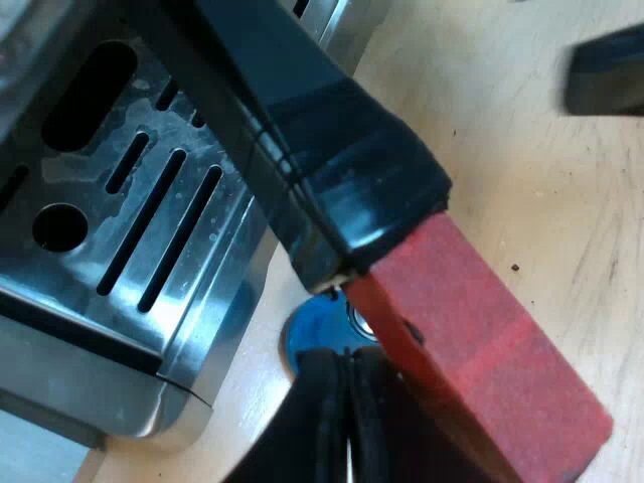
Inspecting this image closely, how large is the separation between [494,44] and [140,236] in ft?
0.860

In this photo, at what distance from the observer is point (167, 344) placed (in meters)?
0.221

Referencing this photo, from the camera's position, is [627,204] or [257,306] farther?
[627,204]

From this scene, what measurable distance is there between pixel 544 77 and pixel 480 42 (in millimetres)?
46

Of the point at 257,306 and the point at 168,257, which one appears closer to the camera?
the point at 168,257

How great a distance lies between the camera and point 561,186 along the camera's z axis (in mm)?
357

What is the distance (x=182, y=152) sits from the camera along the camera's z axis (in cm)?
24.8

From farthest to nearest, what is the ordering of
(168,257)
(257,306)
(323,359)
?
(257,306), (168,257), (323,359)

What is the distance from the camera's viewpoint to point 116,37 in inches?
10.20

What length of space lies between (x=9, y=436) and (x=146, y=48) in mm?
160

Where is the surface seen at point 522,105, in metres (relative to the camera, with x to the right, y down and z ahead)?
(0.117, -0.092, 0.372)

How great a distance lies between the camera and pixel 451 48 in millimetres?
375

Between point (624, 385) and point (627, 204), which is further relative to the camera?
point (627, 204)

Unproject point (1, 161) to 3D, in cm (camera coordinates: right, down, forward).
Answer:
(-12.2, -3.6, 22.9)

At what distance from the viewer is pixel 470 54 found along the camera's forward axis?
0.376 metres

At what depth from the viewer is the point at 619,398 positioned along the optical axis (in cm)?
32.0

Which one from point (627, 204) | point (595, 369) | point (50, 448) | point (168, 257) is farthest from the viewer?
point (627, 204)

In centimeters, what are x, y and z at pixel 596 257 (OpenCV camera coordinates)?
(15.0, 0.0, 34.6)

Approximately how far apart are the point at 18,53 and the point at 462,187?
0.225 meters

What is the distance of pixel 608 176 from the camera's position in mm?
368

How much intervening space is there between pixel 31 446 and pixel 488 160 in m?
0.269

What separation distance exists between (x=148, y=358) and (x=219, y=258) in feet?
0.152

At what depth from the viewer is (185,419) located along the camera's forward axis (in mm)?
225
